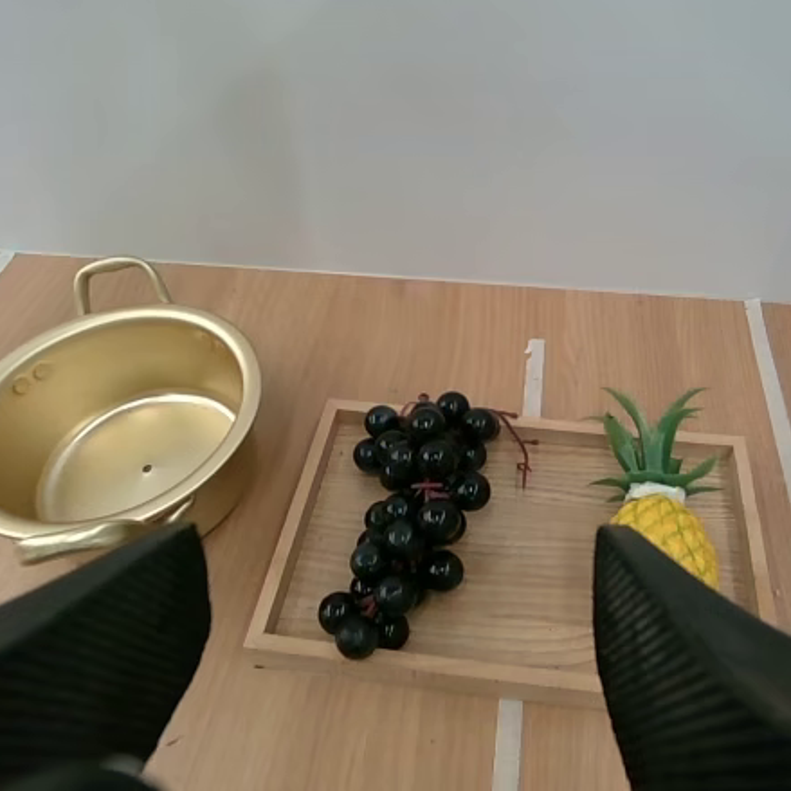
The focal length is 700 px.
how wide the gold pot @ column 107, row 429 is?
=> 0.159 m
If you measured straight from the wooden tray @ column 507, row 636 to the pineapple @ column 656, row 489 with a ruler, what would you get?
=> 0.108 m
the gold pot @ column 107, row 429 vs the pineapple @ column 656, row 489, which is further away
=> the gold pot
